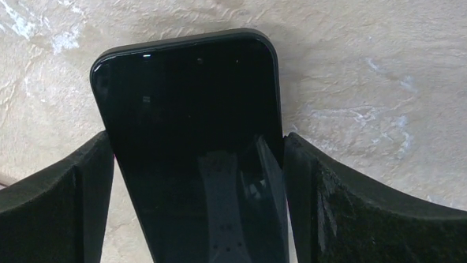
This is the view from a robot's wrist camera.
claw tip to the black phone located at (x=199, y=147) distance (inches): 0.4
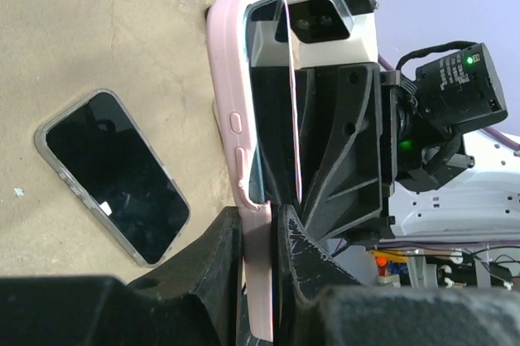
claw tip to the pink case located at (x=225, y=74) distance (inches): 2.5
